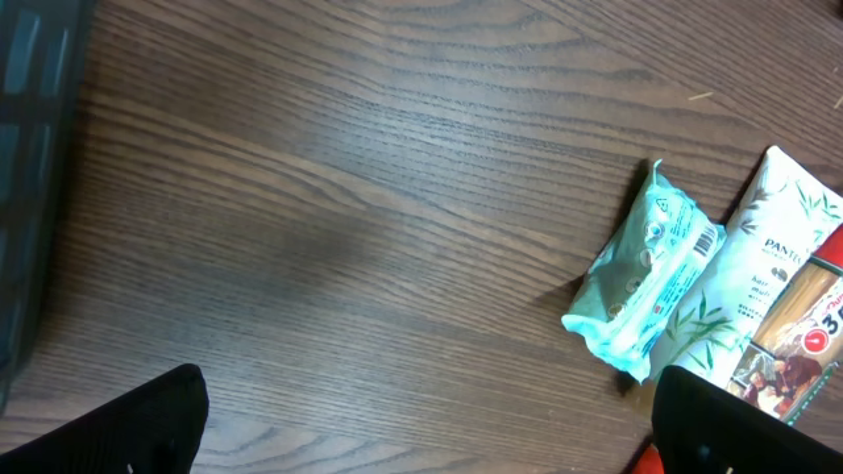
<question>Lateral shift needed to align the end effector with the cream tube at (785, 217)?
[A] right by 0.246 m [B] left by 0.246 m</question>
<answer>A</answer>
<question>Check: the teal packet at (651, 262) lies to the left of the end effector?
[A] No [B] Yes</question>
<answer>A</answer>
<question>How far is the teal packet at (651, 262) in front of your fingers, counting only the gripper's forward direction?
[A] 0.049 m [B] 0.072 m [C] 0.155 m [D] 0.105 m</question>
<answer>C</answer>
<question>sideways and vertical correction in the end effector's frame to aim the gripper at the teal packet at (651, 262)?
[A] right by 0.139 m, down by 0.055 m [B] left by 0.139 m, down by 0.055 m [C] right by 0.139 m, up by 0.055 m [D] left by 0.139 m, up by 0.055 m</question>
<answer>A</answer>
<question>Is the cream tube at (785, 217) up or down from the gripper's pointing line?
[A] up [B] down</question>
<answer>B</answer>
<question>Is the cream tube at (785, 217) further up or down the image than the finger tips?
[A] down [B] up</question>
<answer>B</answer>
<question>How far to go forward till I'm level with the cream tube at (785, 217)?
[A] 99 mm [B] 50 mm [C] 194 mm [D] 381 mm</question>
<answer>C</answer>
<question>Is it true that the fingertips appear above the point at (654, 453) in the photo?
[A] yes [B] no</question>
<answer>A</answer>
